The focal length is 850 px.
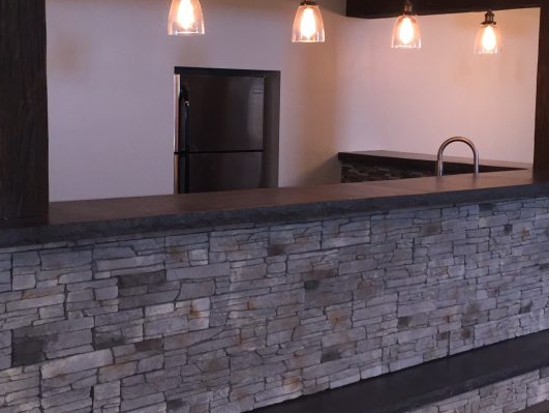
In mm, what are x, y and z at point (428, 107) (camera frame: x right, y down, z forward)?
(1390, -895, 7591)

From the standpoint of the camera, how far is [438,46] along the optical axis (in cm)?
760

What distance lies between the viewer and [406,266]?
147 inches

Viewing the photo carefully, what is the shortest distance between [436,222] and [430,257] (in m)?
0.16

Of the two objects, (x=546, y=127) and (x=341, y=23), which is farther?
(x=341, y=23)

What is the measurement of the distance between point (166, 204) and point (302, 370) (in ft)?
3.02

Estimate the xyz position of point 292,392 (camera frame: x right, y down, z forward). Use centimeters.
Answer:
(7, 74, 337)

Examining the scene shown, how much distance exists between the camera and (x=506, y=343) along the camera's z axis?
14.0 ft

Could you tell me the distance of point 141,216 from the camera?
268 cm

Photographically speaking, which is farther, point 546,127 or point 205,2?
point 205,2

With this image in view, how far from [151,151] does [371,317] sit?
219 cm

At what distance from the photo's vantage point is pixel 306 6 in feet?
11.8

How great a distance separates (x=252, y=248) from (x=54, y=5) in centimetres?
230

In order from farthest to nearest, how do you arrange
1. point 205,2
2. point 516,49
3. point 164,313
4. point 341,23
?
point 516,49 → point 341,23 → point 205,2 → point 164,313

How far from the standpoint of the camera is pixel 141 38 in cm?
515

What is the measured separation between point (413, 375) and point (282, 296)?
841mm

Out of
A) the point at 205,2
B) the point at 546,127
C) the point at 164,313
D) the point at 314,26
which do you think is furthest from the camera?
the point at 205,2

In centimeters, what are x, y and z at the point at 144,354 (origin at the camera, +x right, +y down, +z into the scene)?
(-45, 51, 292)

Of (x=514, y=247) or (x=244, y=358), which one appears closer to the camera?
(x=244, y=358)

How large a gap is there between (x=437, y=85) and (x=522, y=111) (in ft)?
3.64

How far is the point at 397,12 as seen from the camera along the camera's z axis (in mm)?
6244

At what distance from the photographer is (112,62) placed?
16.5ft

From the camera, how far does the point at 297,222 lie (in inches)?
127
